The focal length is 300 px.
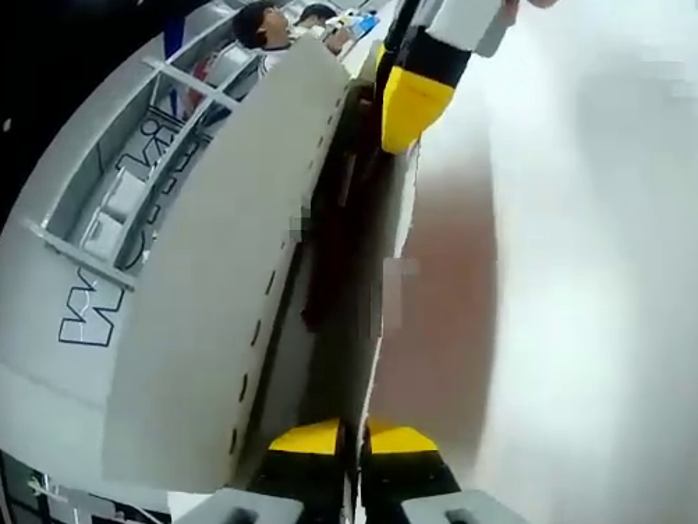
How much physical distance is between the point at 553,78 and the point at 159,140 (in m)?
2.924

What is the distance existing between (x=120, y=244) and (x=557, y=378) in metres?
1.984

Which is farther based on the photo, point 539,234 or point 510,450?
point 539,234

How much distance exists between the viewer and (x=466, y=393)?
13.5cm

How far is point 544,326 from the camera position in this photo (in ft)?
0.388

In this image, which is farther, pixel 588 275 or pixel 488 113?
pixel 488 113

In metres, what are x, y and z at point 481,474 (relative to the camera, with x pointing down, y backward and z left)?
(0.102, -0.105, -0.064)

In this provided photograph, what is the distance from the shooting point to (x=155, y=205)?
2.075 metres

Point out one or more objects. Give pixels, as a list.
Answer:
- coffee pouch [240,297]
- white table [622,311]

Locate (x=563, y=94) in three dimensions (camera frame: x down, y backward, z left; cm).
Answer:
(-13.7, -15.6, -16.3)

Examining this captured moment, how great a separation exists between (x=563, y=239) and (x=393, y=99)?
11.3cm

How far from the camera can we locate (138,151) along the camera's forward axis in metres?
1.997

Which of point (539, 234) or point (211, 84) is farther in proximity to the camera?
point (211, 84)

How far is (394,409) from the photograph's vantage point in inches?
6.45

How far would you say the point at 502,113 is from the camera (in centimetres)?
20.1

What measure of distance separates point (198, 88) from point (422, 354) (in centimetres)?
248.1

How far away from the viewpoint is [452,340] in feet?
0.515

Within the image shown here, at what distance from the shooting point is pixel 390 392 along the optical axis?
0.567ft
